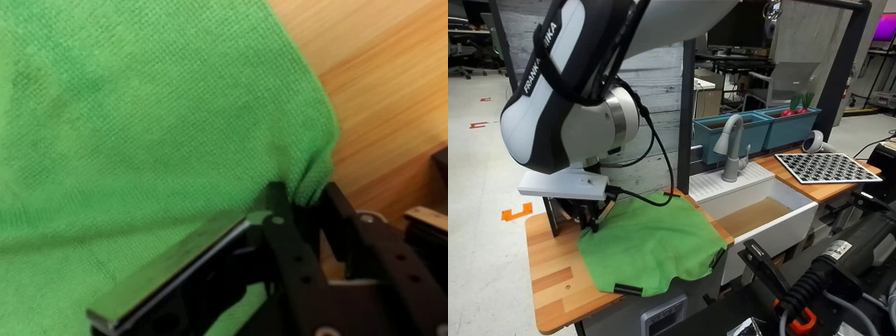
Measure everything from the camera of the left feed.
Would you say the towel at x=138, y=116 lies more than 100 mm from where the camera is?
Yes.
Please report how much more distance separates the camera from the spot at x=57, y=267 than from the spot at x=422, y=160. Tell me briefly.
Just about 32 mm.
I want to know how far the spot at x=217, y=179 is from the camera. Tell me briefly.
Estimated at 169 mm.
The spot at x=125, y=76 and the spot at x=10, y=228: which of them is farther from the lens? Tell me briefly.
Farther: the spot at x=10, y=228
